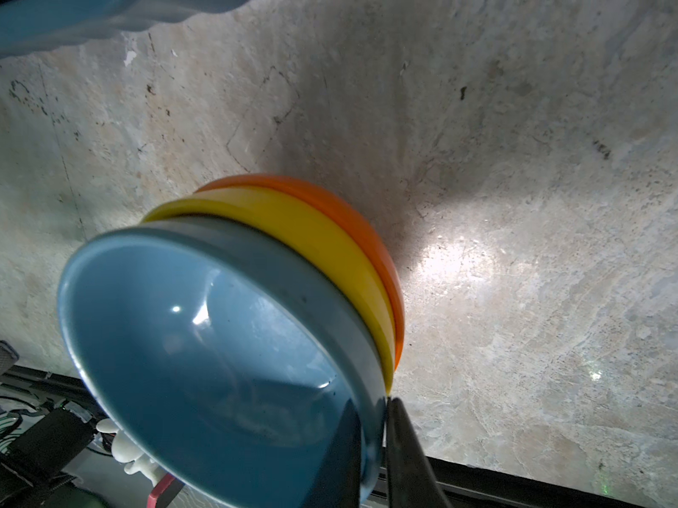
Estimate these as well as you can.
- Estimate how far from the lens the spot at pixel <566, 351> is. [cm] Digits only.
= 14.3
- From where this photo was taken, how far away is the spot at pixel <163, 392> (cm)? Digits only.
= 13.5
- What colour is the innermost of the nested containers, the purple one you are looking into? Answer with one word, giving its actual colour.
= Blue
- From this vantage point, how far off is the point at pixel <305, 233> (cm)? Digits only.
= 8.7
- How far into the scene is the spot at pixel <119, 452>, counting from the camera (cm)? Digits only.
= 35.4
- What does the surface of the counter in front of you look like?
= It has a mottled, stone-like pattern in beige and grey with some small dark marks.
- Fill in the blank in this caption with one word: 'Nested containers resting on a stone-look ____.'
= Surface
